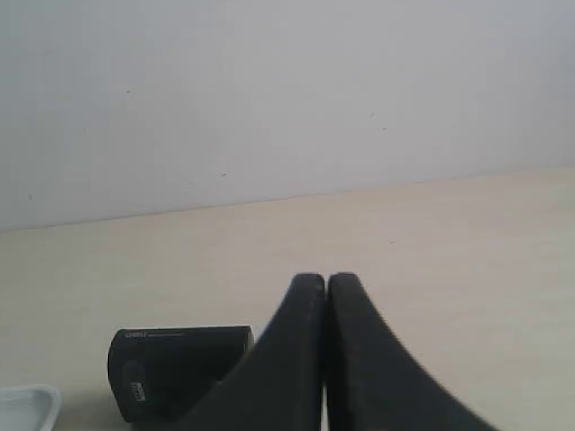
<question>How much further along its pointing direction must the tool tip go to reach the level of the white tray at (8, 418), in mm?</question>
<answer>217</answer>
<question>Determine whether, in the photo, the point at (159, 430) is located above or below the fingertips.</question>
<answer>below</answer>
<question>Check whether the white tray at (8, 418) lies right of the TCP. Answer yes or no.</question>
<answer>no</answer>
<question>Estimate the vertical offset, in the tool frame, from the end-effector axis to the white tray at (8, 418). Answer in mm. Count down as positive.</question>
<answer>248</answer>
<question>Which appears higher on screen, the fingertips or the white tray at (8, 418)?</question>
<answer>the fingertips</answer>
